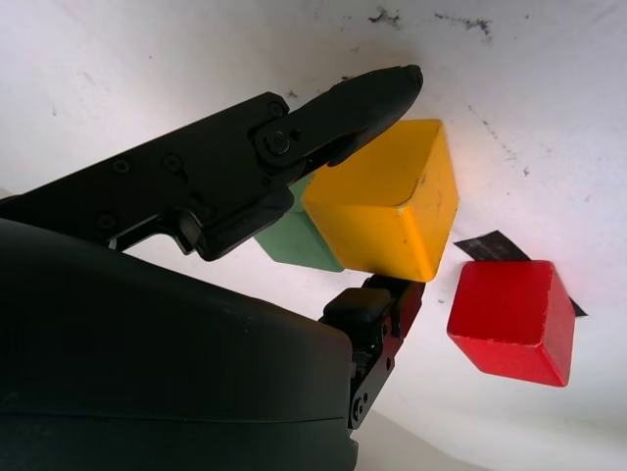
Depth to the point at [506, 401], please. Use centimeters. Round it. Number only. 40
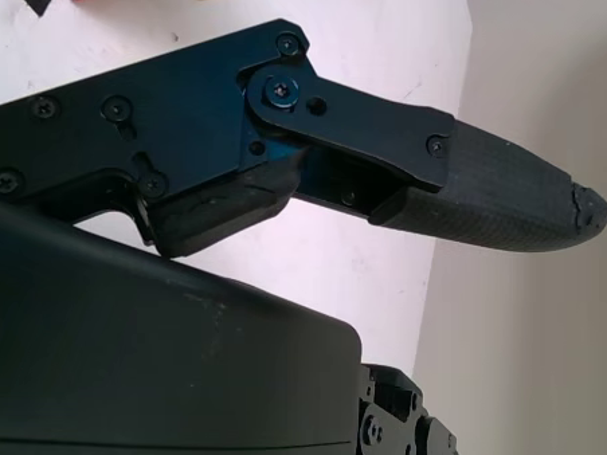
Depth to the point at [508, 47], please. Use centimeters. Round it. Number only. 102
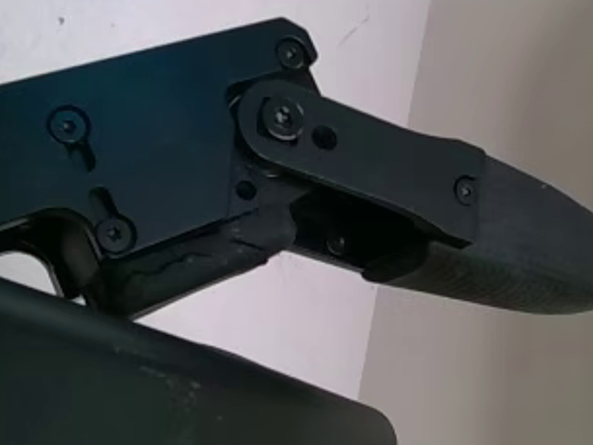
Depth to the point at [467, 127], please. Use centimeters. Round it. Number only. 99
